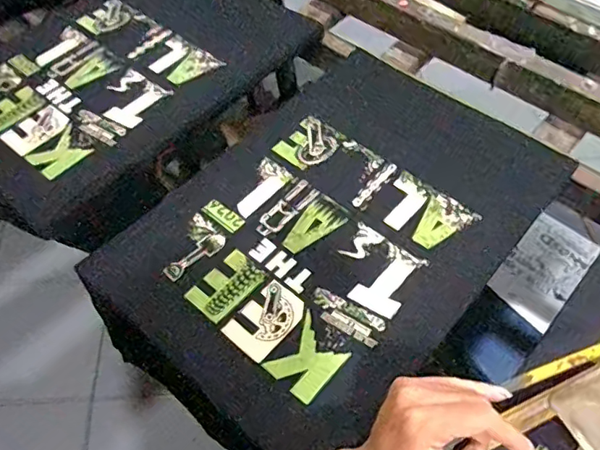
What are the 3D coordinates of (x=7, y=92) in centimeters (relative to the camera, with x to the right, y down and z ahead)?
(-48.4, -21.7, 86.4)

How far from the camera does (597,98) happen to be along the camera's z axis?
0.819 metres

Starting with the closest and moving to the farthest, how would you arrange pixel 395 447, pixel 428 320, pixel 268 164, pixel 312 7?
pixel 395 447, pixel 428 320, pixel 268 164, pixel 312 7

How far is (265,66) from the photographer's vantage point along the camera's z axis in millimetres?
939

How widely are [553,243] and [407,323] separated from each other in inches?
36.66

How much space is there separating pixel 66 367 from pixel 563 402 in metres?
1.393

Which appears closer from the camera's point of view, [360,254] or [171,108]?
[360,254]

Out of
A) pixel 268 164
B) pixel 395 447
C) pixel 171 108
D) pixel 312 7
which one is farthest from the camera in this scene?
pixel 312 7

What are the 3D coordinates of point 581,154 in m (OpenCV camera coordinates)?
(0.433, -0.107, 0.846)

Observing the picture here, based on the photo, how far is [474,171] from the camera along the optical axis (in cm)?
78.8

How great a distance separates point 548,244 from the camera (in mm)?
1400

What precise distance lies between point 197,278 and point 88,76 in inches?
17.79

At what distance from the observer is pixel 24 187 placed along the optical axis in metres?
0.772

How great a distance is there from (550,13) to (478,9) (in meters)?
0.116

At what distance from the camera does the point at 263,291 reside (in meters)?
0.654

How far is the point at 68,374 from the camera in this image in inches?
59.22

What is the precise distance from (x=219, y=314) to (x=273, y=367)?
0.093 metres

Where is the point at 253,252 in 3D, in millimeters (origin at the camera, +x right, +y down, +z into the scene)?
(-61, 36, 688)

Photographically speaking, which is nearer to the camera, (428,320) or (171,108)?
(428,320)

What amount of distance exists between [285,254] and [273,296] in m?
0.064

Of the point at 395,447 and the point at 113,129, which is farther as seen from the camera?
the point at 113,129

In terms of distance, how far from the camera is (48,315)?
1.674 meters

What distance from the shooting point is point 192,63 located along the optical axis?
3.011ft
